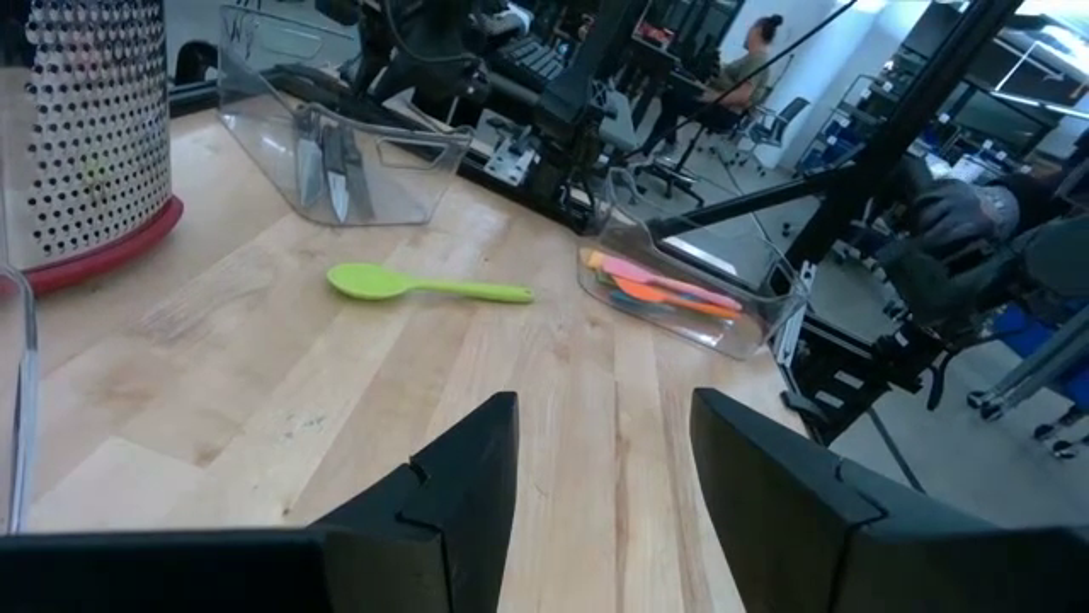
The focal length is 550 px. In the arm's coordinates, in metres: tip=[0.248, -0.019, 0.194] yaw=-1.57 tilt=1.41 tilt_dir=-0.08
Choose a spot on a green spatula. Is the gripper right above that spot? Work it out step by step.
Green spatula: at (364, 281)
Going straight down, the gripper lands: below the image
Error right in the image ≈ -0.087 m
Error up in the image ≈ 0.312 m
Image right, in the arm's axes = (cos(yaw), sin(yaw)) = (cos(-1.57), sin(-1.57)) = (0.001, -1.000)
Image up, in the arm's axes = (-sin(yaw), cos(yaw)) = (1.000, 0.001)
Move = error right × image right + error up × image up = -0.087 × (0.001, -1.000) + 0.312 × (1.000, 0.001) = (0.312, 0.087) m
New position = tip + move = (0.248, -0.019) + (0.312, 0.087) = (0.560, 0.068) m
Distance to move = √(0.312² + 0.087²) = 0.324 m
Lined up (within 0.02 m)? 0.324 ≥ 0.02, so no
